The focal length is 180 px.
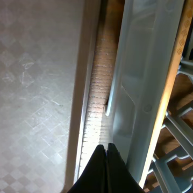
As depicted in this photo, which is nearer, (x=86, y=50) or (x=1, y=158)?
(x=86, y=50)

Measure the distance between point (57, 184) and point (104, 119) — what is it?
3.93 inches

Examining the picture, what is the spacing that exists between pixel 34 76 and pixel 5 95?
0.121ft

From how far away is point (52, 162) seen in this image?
0.20m

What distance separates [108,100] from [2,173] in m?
0.15

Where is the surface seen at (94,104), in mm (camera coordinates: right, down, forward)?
(-2, 8, 177)

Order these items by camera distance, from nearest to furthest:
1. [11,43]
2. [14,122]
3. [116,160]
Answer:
[116,160], [11,43], [14,122]

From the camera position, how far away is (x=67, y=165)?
200 mm

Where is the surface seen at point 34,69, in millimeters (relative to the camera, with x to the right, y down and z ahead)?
(-58, -26, 167)

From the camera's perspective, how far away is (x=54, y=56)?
16.3 centimetres

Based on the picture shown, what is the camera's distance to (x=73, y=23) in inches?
6.08

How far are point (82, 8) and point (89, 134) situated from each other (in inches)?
4.84

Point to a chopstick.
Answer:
(173, 67)

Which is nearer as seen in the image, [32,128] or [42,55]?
[42,55]

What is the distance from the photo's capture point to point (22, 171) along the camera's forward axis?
0.20 meters

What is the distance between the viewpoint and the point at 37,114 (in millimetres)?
181

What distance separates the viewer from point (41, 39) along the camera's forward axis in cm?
15.9

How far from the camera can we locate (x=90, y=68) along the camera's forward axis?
166 millimetres
